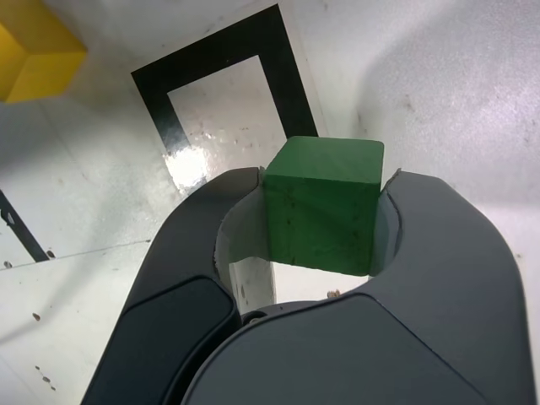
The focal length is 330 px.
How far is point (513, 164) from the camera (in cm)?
16.5
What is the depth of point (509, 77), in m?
0.150
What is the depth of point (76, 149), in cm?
23.4
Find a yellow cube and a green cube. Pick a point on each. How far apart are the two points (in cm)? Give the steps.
Yellow cube: at (35, 51), depth: about 16.9 cm
Green cube: at (325, 207), depth: about 10.5 cm
Gap in the image plane: about 16.1 cm
Depth gap = 16.9 - 10.5 = 6.4 cm
Total distance = sqrt(gap in the image plane^2 + depth gap^2) = sqrt(16.1^2 + 6.4^2) = 17.3 cm
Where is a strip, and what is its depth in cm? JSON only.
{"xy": [21, 227], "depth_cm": 28.8}
